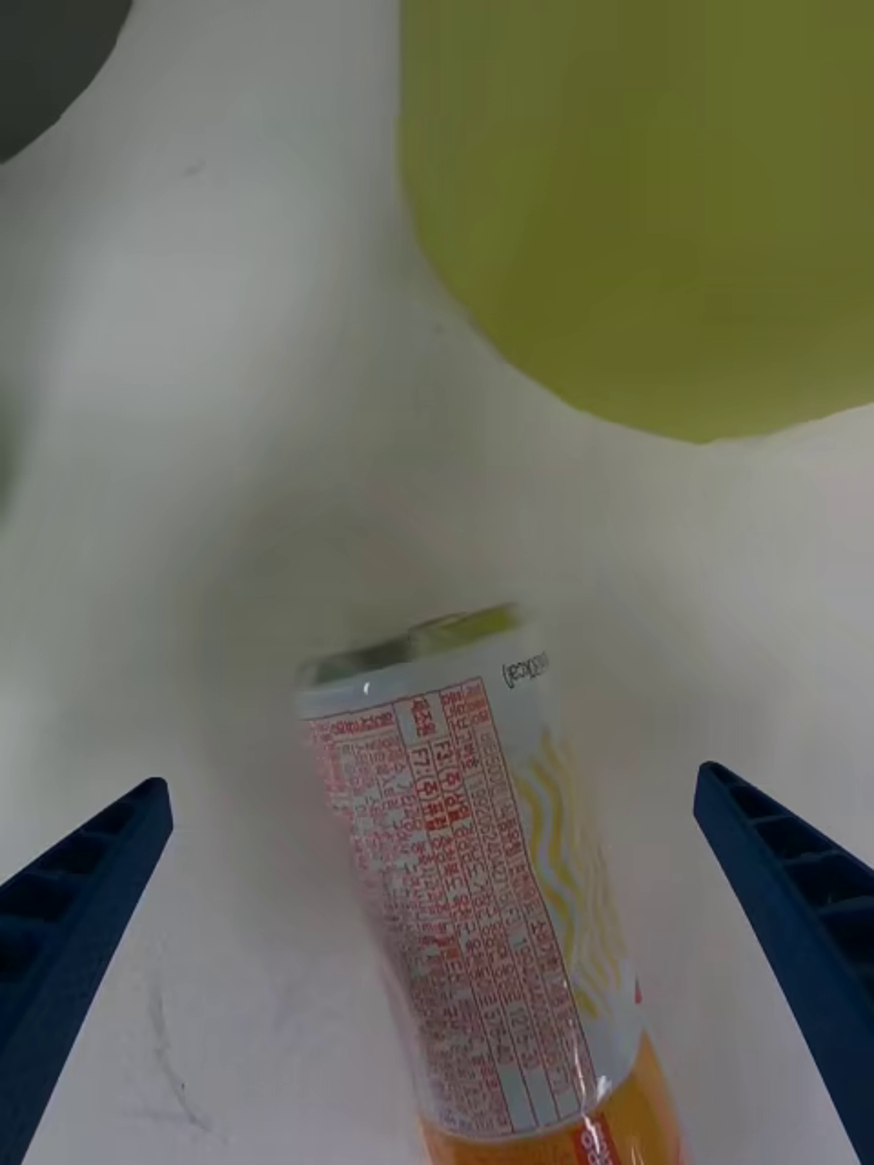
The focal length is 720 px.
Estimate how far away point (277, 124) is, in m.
0.179
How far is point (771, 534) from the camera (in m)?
0.190
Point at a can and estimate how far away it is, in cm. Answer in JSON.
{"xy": [483, 891], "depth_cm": 12.1}
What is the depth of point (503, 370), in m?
0.183
